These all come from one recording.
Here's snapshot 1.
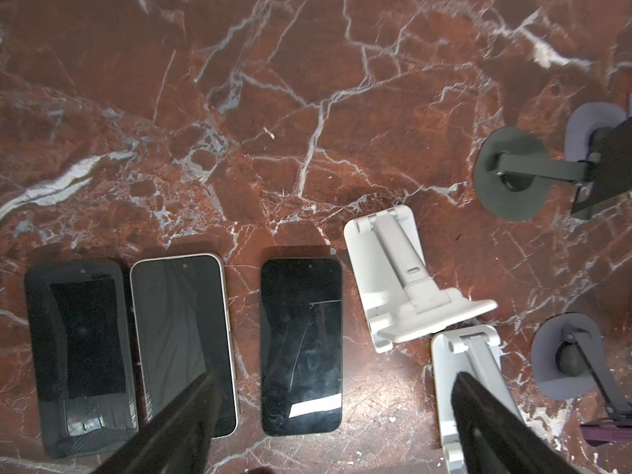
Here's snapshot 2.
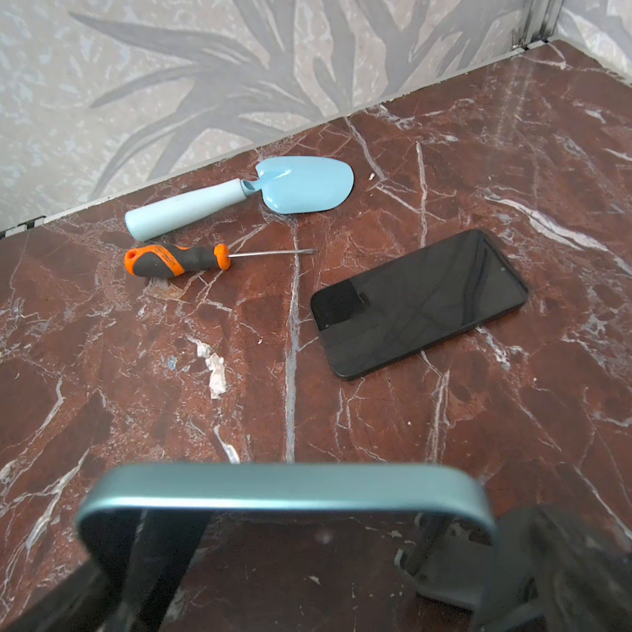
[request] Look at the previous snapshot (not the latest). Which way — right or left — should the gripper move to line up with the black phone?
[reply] Left
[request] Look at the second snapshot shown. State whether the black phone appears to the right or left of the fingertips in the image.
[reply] Right
